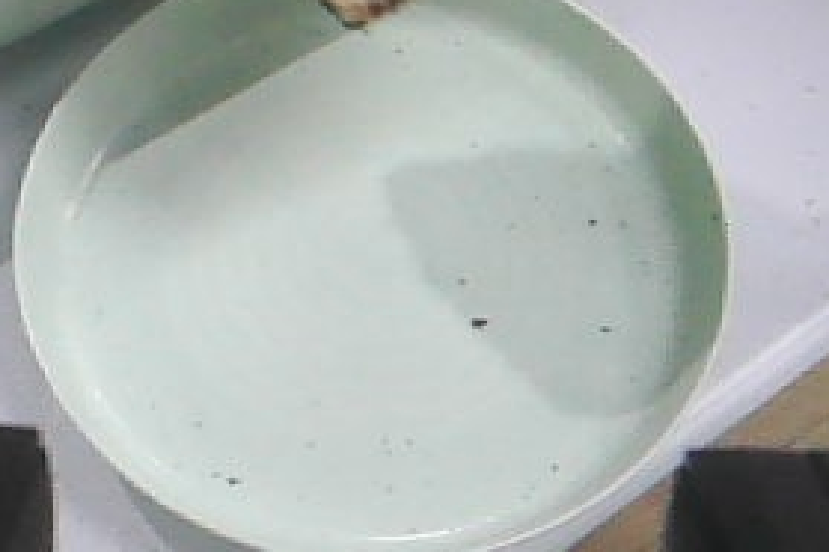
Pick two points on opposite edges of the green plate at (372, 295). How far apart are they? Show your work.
Real size ≈ 18.3 cm
Edge pixels: (15, 253), (725, 274)
Size in the image = √((725 − 15)² + (274 − 253)²) = 710 px
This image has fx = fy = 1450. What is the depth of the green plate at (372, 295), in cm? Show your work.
Depth = focal length × real size ÷ size in the image = 1450 × 18.3 ÷ 710 = 37.4 cm
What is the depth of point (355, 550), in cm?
34.5
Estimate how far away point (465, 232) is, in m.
0.396
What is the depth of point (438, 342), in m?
0.378
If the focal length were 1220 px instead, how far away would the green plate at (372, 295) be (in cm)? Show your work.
Depth = focal length × real size ÷ size in the image = 1220 × 18.3 ÷ 710 = 31.4 cm
